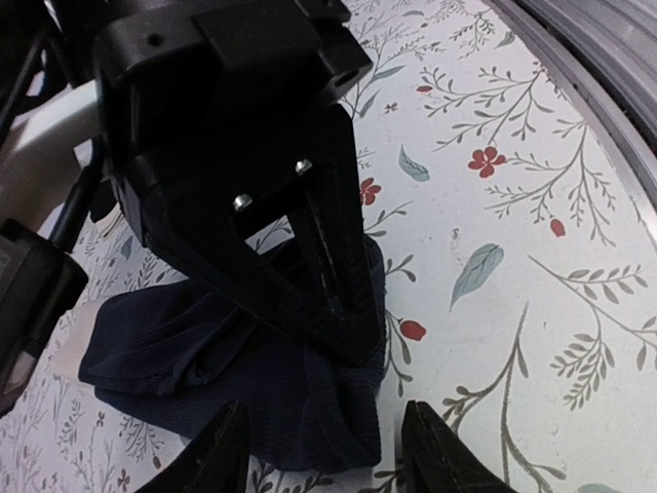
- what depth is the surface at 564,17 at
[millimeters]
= 178
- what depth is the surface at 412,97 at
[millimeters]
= 203
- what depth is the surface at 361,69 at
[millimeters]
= 84
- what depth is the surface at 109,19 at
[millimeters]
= 73
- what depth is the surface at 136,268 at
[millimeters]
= 259
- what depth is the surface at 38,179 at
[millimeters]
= 67
